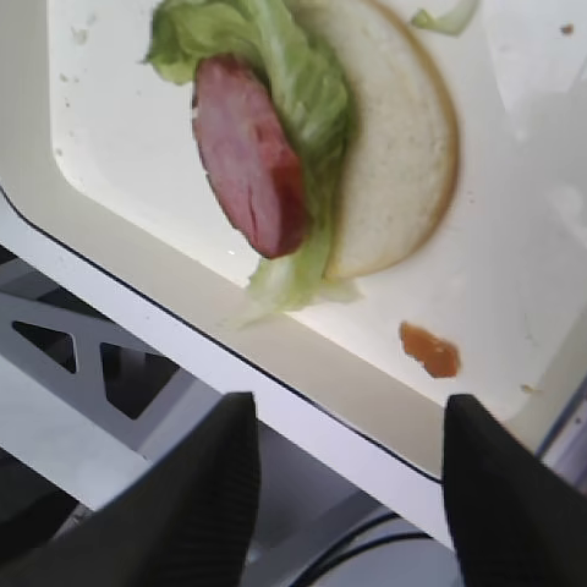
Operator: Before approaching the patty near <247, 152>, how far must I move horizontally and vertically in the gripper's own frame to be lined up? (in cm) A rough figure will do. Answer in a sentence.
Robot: You'd move 3 centimeters to the left and 5 centimeters up.
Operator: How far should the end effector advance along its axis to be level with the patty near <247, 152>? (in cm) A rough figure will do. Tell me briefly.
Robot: The patty near <247, 152>: 7 centimeters.
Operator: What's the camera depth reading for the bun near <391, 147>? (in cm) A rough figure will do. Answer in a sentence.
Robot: The bun near <391, 147> sits about 17 centimeters away.
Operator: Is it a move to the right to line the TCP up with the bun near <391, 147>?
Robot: Yes
